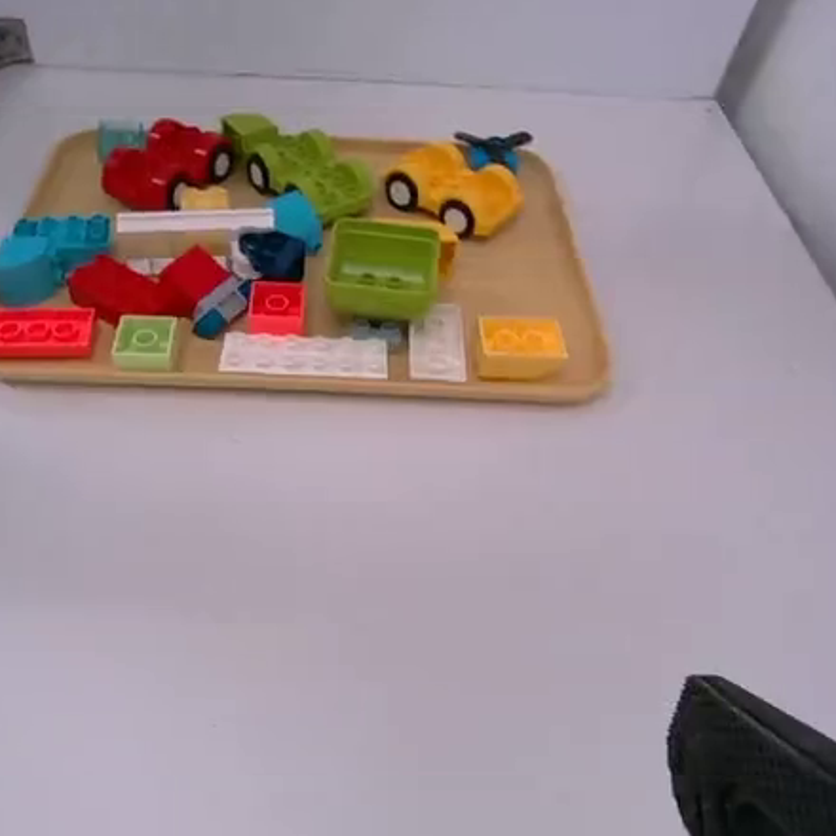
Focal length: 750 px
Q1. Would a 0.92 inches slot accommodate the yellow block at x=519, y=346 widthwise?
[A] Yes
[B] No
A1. B

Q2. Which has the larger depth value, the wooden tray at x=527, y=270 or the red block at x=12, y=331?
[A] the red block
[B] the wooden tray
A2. B

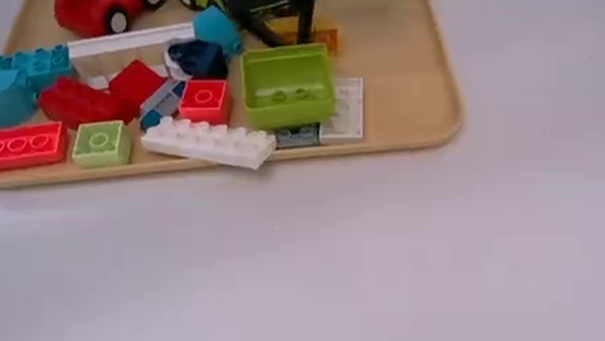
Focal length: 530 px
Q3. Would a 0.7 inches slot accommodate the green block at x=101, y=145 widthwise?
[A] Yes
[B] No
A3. B

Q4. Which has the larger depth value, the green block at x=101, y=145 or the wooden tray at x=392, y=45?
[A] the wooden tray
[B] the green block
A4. A

